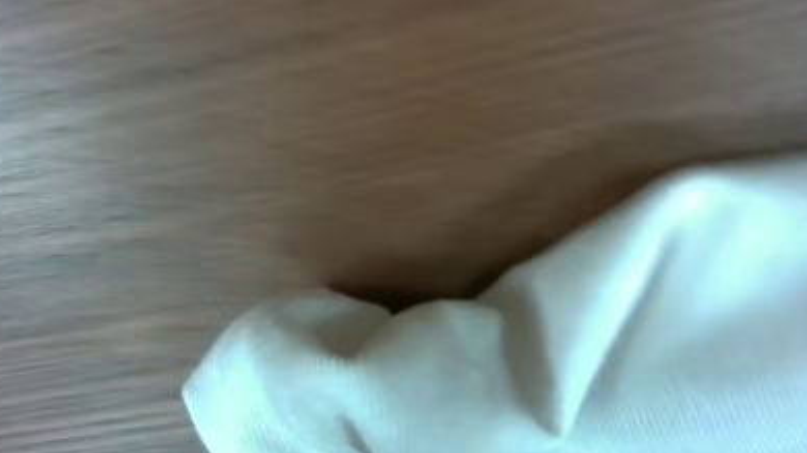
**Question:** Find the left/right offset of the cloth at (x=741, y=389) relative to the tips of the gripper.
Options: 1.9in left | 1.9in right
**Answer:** 1.9in right

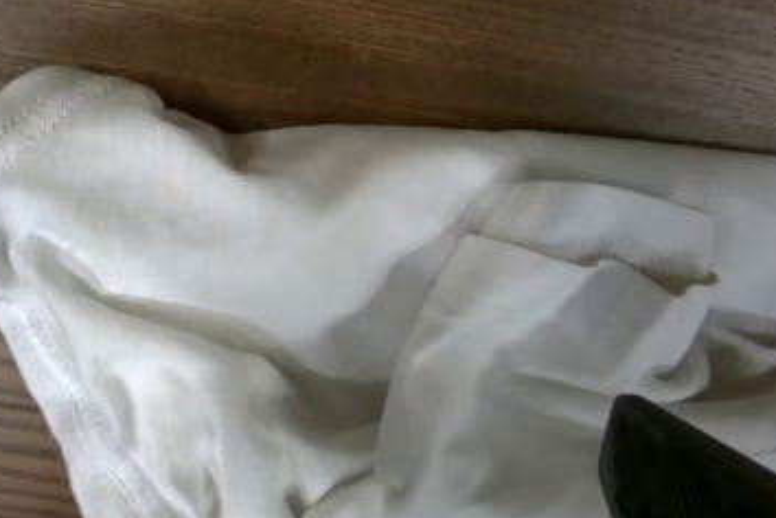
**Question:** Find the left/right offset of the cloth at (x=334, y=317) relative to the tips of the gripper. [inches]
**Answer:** 0.6in right

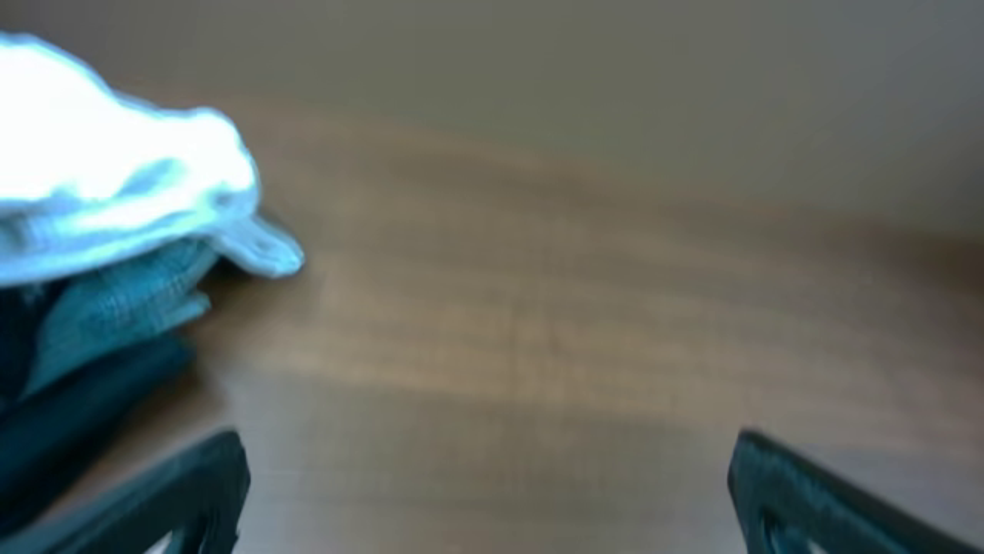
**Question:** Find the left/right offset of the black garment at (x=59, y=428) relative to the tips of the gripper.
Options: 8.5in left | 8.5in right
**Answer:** 8.5in left

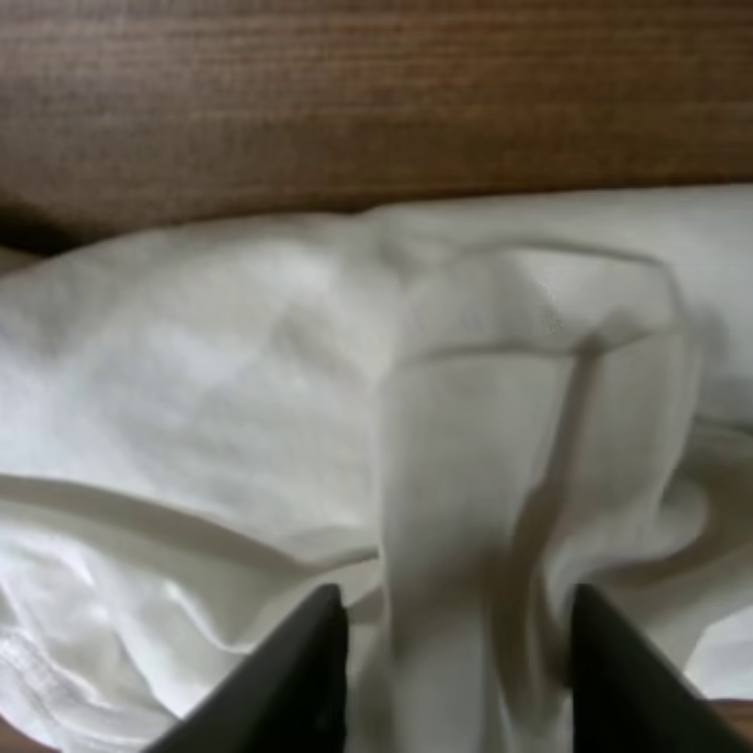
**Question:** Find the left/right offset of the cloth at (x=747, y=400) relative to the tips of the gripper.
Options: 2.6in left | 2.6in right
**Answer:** 2.6in right

